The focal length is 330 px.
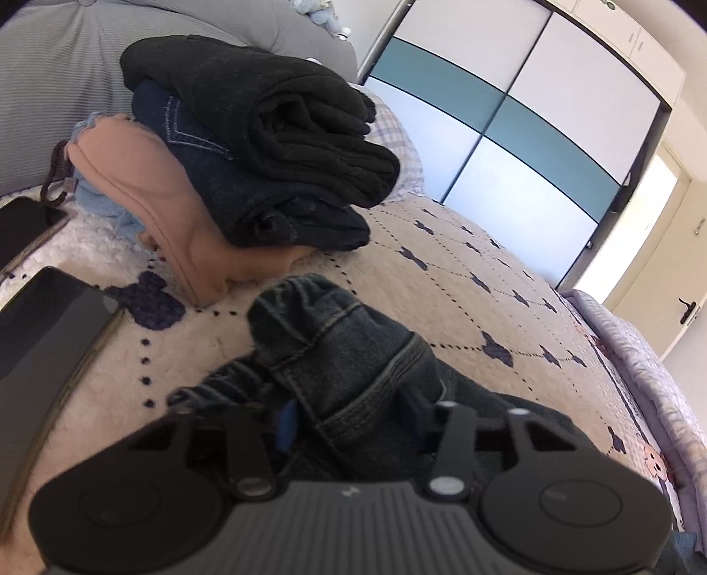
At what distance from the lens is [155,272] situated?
22.8 centimetres

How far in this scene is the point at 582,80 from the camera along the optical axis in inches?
46.37

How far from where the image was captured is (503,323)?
53.3cm

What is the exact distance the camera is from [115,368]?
0.485ft

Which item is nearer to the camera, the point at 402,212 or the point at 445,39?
the point at 402,212

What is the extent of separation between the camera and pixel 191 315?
213 mm

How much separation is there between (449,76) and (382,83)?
1.286ft

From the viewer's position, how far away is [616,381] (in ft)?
2.33

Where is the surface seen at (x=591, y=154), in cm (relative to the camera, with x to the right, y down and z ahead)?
(138.2, -90.2, 136.2)

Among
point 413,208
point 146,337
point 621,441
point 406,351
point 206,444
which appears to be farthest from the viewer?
point 413,208

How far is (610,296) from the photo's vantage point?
2278 millimetres

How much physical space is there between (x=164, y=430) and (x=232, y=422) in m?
0.02

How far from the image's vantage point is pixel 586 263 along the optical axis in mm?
1642

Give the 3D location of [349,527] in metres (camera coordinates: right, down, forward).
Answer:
(0.000, 0.037, 0.048)

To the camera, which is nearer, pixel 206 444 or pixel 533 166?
pixel 206 444

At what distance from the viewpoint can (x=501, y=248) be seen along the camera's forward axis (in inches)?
50.78

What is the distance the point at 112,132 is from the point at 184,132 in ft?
0.31

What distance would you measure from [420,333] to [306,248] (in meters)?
0.15

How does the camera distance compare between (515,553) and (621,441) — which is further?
(621,441)

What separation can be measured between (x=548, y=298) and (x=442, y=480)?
117.4 centimetres

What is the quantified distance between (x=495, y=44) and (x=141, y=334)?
6.876 ft

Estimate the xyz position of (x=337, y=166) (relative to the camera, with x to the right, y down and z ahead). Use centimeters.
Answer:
(-1.0, -11.1, 23.6)

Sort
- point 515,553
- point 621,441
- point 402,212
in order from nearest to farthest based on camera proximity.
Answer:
point 515,553, point 621,441, point 402,212
